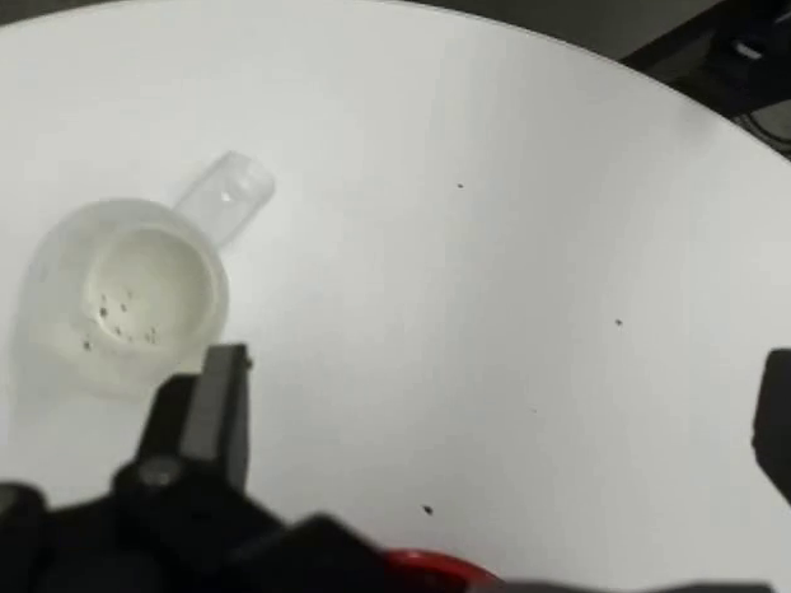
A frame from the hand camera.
Longest side of the translucent handle at pixel (229, 194) — how long, in millimeters?
43
What would you say the width of the translucent handle at pixel (229, 194) is, in millimeters?
31
Report the depth value at the translucent handle at pixel (229, 194). I need it in millimeters.
461
